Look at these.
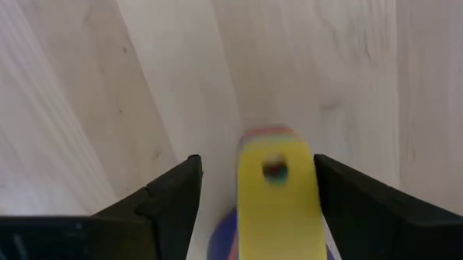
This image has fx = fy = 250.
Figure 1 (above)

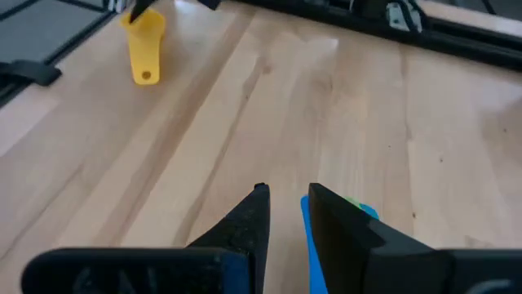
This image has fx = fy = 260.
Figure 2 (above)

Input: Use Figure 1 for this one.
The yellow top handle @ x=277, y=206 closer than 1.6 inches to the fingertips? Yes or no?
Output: Yes
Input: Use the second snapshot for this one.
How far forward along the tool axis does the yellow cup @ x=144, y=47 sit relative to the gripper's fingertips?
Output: Looks like 9.4 inches.
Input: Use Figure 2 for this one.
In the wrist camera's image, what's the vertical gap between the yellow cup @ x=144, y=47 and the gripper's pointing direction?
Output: Moving 2.3 inches up aligns it.
